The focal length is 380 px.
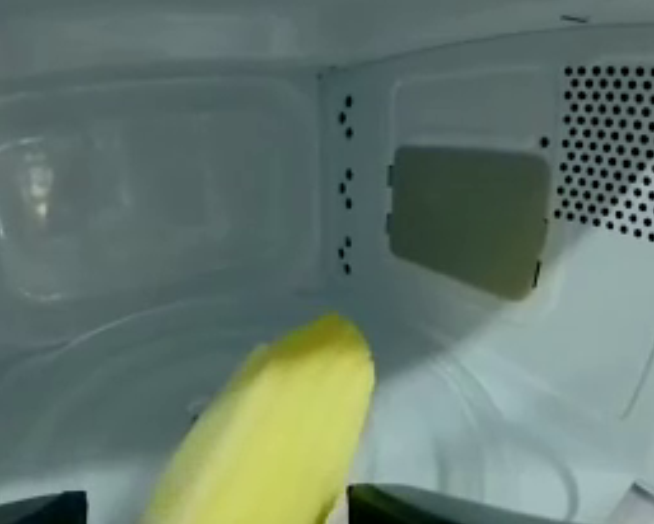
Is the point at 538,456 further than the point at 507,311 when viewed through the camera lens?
No

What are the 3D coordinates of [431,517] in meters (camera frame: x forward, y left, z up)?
(0.066, -0.022, -0.047)

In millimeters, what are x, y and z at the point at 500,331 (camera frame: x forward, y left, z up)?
(202, -92, -35)

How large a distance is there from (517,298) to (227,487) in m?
0.165

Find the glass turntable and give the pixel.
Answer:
(472, 426)

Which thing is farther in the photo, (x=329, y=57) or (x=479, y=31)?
(x=329, y=57)

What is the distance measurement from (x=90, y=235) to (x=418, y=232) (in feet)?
0.668

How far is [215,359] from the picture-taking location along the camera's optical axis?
0.694 feet

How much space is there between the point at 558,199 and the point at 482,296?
6.4cm

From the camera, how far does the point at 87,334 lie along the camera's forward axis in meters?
0.216

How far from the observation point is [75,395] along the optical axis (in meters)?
0.170

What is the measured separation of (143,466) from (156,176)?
176 mm

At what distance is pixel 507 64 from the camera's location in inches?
6.73

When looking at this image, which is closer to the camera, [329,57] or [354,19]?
[354,19]

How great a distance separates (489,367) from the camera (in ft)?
0.664

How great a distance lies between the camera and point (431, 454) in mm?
158

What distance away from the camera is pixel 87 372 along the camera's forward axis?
188mm

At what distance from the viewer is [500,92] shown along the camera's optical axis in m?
0.178
